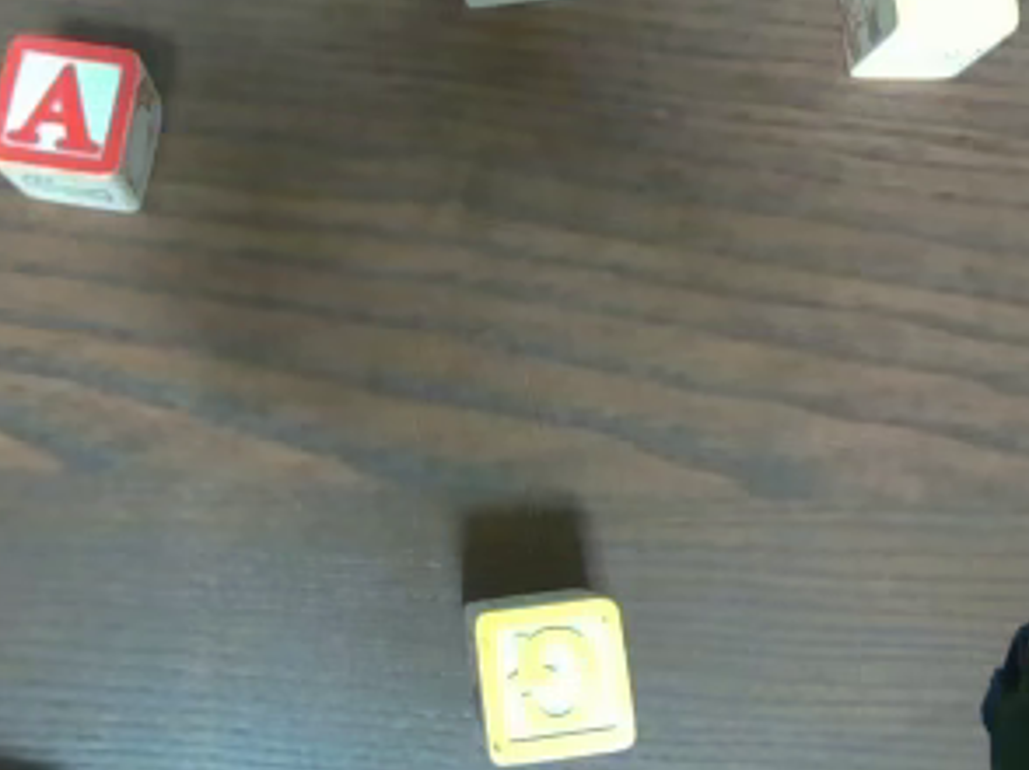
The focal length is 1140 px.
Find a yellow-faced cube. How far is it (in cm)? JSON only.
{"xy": [540, 638], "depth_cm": 23.2}
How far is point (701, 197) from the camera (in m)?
0.285
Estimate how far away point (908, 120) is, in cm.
29.2
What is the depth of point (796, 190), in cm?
28.6
